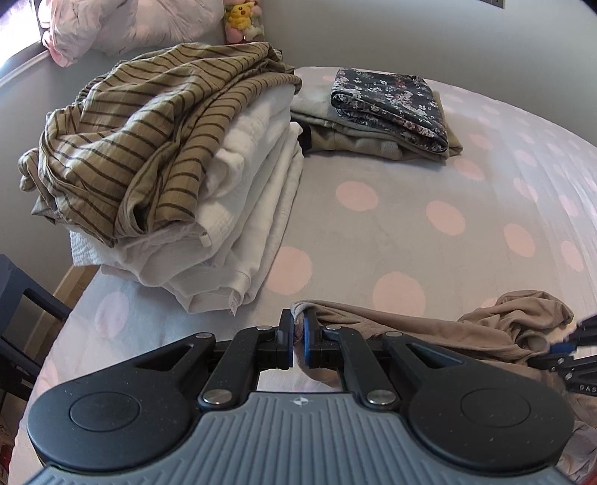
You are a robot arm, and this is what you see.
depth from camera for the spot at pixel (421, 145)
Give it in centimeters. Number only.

45.2

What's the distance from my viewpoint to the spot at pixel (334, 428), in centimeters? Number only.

5.0

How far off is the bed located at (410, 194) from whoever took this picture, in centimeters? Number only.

43.5

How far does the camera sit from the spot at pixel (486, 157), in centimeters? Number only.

51.4

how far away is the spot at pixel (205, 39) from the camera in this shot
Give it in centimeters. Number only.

126.1

